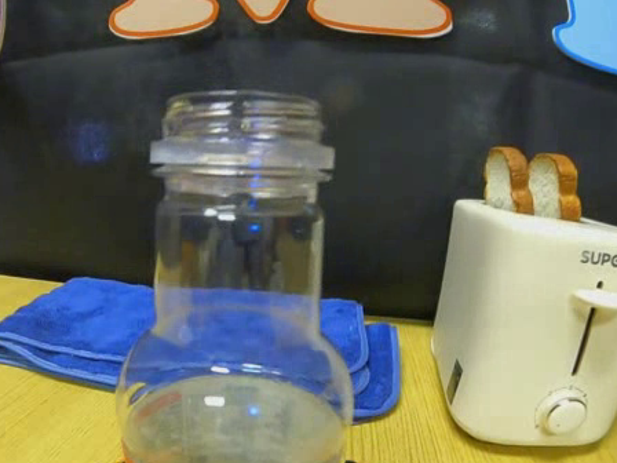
[request] So how far away from us is pixel column 437, row 37 in this picture?
[reply] 41.0 cm
[request] Q: distance between pixel column 248, row 325 and pixel column 437, row 37?
[reply] 43.9 cm
[request] How far do you reckon pixel column 75, row 376 is from pixel column 252, row 68?
[reply] 37.5 cm
[request] am i right that pixel column 59, row 325 is further from camera than pixel column 252, row 68
Return a boolean.
[reply] false
[request] Which one's nearer, pixel column 75, row 376 or pixel column 248, row 325?
[reply] pixel column 248, row 325
[request] Range to pixel column 254, row 386?
[reply] 8.5 cm
